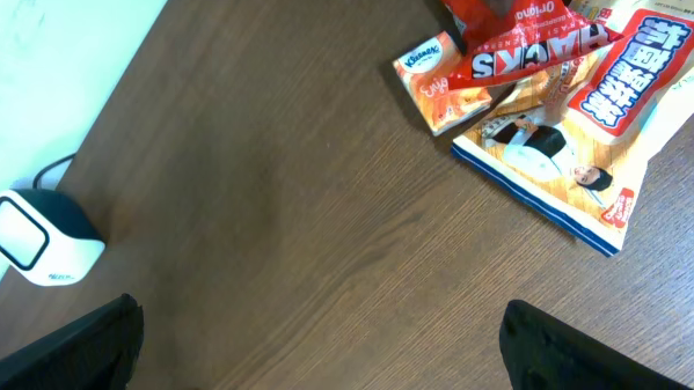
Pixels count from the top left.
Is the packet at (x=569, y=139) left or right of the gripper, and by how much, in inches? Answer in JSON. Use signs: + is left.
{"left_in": -6.9}

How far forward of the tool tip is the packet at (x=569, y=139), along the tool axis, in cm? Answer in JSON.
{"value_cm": 18.2}

